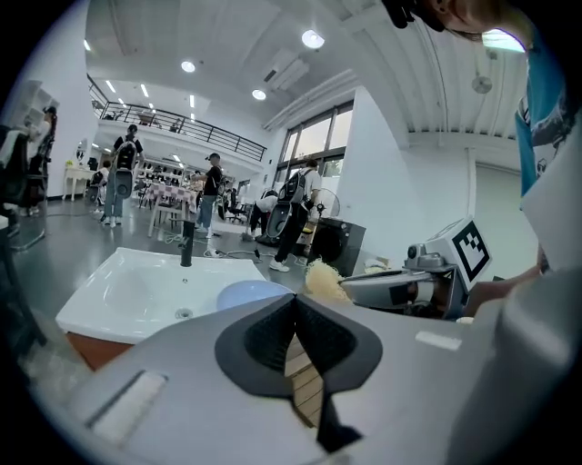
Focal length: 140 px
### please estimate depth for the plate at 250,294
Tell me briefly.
I'd estimate 40 cm.

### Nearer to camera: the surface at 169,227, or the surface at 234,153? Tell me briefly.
The surface at 169,227 is nearer.

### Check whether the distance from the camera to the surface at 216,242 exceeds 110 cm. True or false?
true

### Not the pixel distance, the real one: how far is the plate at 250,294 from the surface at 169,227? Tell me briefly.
About 255 cm apart.

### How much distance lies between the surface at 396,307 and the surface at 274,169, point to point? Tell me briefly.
My estimate is 561 cm.

